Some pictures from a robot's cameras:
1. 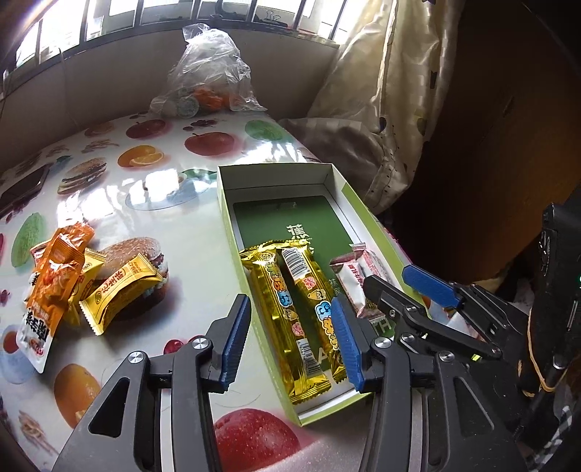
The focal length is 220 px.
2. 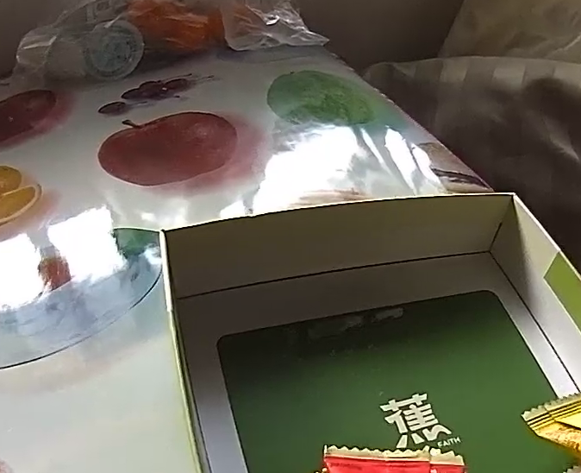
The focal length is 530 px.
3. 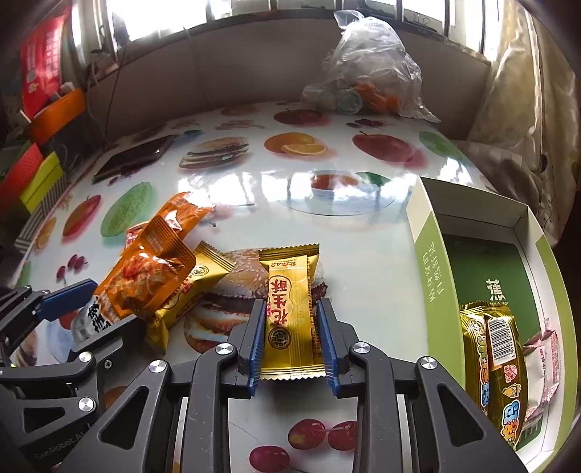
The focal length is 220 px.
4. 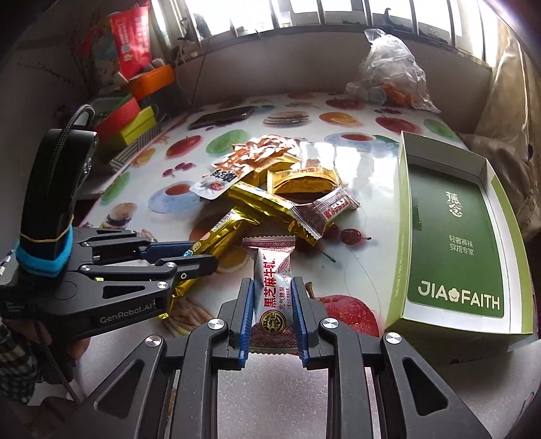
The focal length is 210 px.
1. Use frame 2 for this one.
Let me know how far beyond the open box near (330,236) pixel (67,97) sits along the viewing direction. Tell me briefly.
I'd say 165 millimetres.
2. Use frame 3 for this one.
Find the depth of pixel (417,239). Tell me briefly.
Maybe 142 millimetres.
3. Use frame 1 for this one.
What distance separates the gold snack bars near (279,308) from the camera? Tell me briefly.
157 millimetres, roughly.
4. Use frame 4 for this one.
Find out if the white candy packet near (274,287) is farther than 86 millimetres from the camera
yep
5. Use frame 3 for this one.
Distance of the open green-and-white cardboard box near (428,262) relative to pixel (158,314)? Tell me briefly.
That's roughly 168 millimetres.
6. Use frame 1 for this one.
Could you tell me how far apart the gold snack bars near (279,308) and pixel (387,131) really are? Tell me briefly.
About 537 millimetres apart.
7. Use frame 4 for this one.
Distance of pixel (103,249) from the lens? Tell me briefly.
Depth: 126 millimetres.
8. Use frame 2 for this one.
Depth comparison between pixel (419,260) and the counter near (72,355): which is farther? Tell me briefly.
Pixel (419,260).
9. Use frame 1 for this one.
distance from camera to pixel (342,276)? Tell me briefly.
I'd say 204 millimetres.
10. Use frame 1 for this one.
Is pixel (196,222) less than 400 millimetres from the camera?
yep
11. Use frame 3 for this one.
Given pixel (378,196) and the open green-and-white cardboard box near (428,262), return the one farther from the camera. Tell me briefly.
Pixel (378,196), it's more distant.
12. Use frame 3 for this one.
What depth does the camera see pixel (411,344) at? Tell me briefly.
It's roughly 109 millimetres from the lens.
